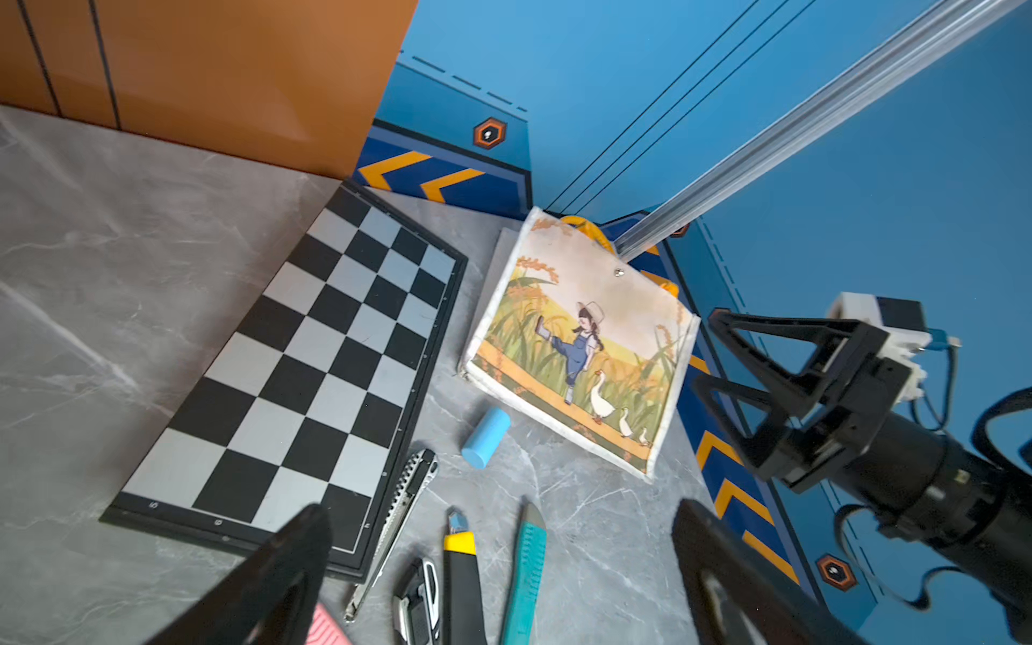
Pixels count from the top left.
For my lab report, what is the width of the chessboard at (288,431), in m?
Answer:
approximately 0.159 metres
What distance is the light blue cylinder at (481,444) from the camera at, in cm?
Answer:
approximately 37.6 centimetres
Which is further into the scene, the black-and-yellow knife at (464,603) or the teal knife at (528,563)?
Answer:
the teal knife
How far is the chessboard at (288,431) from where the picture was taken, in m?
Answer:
approximately 0.266 metres
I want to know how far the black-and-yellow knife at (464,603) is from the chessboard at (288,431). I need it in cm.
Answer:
approximately 20.2 centimetres
